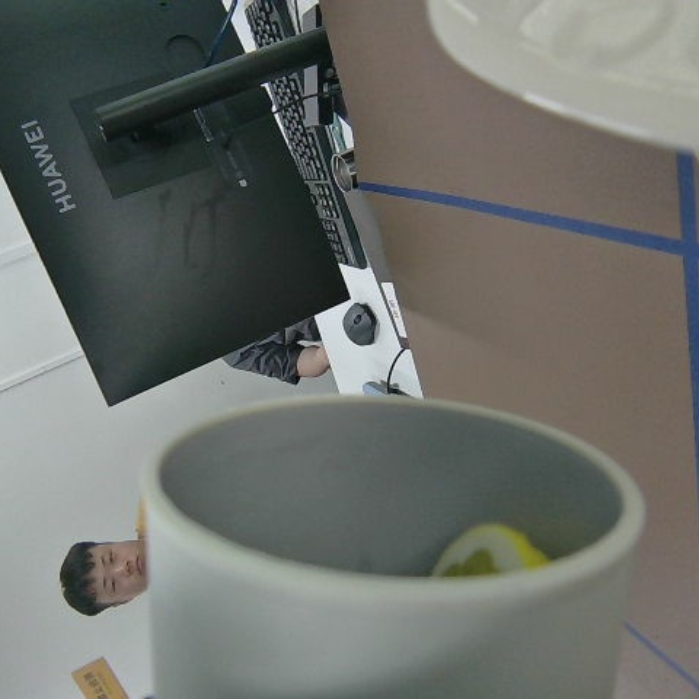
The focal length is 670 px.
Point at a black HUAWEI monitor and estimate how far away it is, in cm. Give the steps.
Position in the image: (176, 232)
Edges: (16, 204), (264, 92)
Size in the image = sqrt((264 - 16)^2 + (204 - 92)^2) = 272 px
Physical size ≈ 31.5 cm
Distance = focal length * physical size / size in the image = 670 * 31.5 / 272 = 77.6 cm
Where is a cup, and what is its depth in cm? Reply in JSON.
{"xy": [306, 516], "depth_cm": 15.2}
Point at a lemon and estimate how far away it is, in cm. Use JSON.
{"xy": [490, 549], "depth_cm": 13.4}
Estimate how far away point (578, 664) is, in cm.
9.1
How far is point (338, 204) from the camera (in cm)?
105.7
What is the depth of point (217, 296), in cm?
78.1
